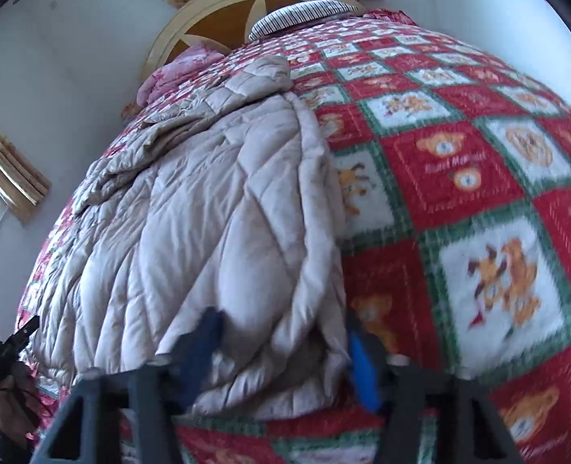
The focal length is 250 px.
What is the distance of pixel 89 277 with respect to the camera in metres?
0.161

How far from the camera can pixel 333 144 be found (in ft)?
0.649

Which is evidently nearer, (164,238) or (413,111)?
(164,238)

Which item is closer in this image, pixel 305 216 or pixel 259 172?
pixel 305 216

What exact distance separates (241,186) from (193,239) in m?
0.042

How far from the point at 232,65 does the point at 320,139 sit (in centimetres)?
93.4

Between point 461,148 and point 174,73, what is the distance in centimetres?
154.2

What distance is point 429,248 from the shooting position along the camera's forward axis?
115 mm

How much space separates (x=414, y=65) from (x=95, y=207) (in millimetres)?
542

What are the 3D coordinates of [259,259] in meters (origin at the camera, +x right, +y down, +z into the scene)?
(-0.011, 0.012, 0.105)

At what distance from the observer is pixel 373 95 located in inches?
9.45

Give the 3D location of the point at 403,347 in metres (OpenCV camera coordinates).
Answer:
(0.054, 0.051, 0.093)

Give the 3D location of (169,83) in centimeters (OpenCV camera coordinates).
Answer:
(-68.3, -91.4, 116.7)

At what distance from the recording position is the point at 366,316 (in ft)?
0.355

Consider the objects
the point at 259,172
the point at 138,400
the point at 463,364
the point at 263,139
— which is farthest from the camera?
the point at 263,139

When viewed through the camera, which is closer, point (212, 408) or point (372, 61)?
point (212, 408)

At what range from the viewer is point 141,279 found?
12.9cm

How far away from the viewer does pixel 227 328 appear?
9.7 cm

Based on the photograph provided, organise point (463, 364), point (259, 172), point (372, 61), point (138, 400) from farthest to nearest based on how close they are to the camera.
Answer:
point (372, 61)
point (259, 172)
point (463, 364)
point (138, 400)

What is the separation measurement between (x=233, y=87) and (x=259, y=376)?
0.360 meters

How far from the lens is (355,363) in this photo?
0.081m

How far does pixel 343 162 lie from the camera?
0.586ft

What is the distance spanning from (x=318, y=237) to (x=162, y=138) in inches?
10.46
